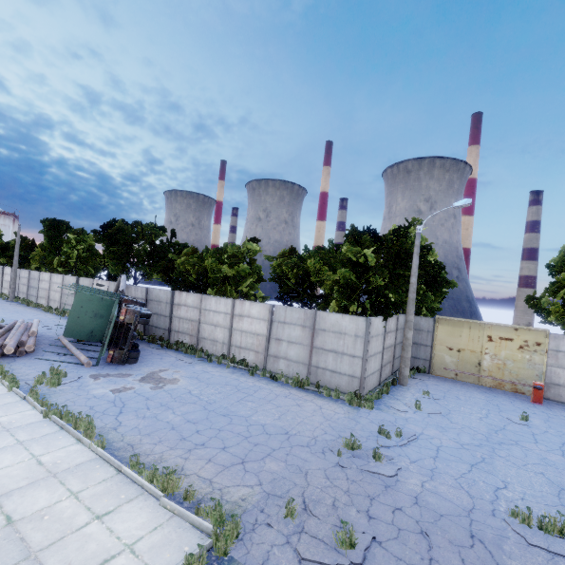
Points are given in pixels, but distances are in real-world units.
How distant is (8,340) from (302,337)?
1489cm

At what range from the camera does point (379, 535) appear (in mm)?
5980

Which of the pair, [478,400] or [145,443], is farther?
[478,400]

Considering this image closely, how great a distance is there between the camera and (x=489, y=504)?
7278mm

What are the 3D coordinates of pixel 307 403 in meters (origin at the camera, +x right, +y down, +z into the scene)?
(1.04, 5.12, 12.71)

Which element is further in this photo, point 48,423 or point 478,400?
point 478,400

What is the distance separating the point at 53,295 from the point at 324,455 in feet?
113

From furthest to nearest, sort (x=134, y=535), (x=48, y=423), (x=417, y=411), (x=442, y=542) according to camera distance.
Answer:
1. (x=417, y=411)
2. (x=48, y=423)
3. (x=442, y=542)
4. (x=134, y=535)

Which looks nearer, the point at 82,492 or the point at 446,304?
the point at 82,492

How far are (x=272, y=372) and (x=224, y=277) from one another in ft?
25.8

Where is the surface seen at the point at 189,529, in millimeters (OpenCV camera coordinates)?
(-1758, 4682, 5646)

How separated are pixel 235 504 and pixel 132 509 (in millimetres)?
2062

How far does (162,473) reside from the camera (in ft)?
22.2

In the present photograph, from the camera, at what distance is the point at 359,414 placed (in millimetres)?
12064

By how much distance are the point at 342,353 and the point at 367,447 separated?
544 cm

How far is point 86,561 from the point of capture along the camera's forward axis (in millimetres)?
4807

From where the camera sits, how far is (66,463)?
7179 millimetres

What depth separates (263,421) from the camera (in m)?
10.6

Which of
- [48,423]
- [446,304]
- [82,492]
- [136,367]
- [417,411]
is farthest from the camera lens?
[446,304]

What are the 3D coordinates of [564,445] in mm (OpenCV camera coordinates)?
(10399, 6055, 11099)

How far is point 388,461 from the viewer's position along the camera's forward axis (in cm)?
880

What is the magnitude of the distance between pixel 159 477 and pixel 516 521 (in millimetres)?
8039

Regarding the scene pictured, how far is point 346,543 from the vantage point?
5541 millimetres
